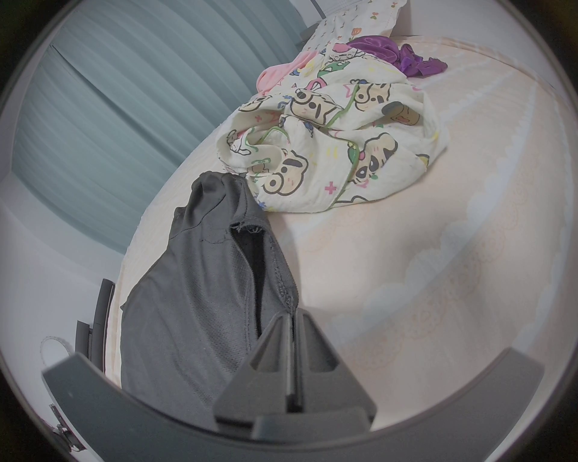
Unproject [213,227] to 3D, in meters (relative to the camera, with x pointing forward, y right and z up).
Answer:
(0.172, -0.088, 0.005)

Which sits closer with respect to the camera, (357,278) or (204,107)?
(357,278)

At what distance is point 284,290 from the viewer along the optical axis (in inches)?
3.74

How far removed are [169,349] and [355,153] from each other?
0.897 feet

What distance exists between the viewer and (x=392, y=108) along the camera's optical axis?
0.083 m

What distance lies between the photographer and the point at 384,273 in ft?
0.246

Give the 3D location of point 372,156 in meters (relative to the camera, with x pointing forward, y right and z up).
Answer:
(0.089, 0.055, 0.049)

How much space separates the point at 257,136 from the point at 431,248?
0.166 metres

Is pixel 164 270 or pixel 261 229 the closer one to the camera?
pixel 261 229

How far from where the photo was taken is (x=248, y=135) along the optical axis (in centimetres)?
13.3

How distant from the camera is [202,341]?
11.1 centimetres

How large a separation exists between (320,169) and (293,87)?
162 millimetres

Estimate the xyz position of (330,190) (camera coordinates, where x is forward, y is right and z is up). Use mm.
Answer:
(107, 30, 29)

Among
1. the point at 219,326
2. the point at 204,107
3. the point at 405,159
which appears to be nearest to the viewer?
the point at 405,159

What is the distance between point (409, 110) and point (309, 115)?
0.267 feet

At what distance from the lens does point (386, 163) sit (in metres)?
0.082

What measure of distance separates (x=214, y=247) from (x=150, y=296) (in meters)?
0.171

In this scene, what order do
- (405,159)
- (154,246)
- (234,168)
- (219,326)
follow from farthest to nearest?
(154,246) → (234,168) → (219,326) → (405,159)

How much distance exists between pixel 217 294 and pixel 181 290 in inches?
2.89

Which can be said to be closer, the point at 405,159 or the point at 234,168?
the point at 405,159

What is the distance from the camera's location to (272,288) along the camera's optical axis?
3.98 inches

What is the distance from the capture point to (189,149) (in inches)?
44.74

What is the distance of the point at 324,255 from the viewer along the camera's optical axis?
0.099 metres
